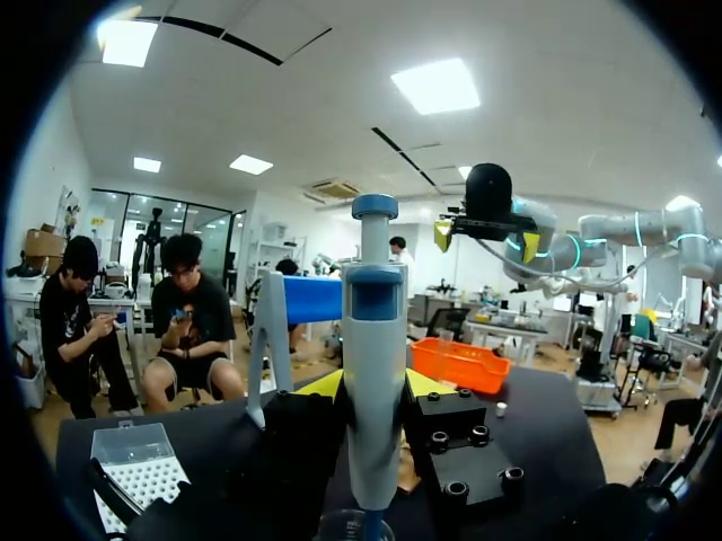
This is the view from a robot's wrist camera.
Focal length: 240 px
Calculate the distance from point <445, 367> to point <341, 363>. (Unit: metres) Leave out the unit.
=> 2.19
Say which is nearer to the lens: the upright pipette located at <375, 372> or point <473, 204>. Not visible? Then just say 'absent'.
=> upright pipette located at <375, 372>
